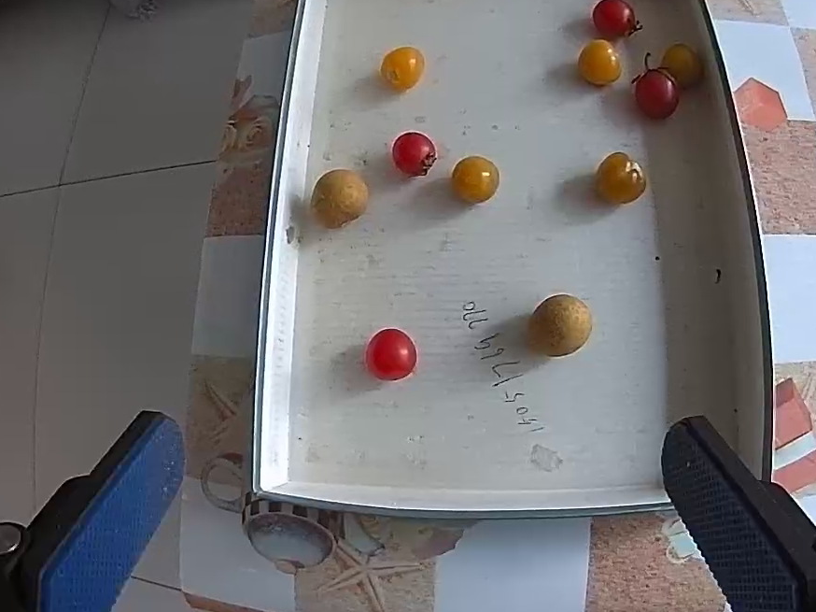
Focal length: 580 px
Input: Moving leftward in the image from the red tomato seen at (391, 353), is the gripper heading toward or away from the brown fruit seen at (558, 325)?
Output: Away from.
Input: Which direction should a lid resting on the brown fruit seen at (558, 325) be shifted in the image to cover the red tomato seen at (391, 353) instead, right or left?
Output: Left.
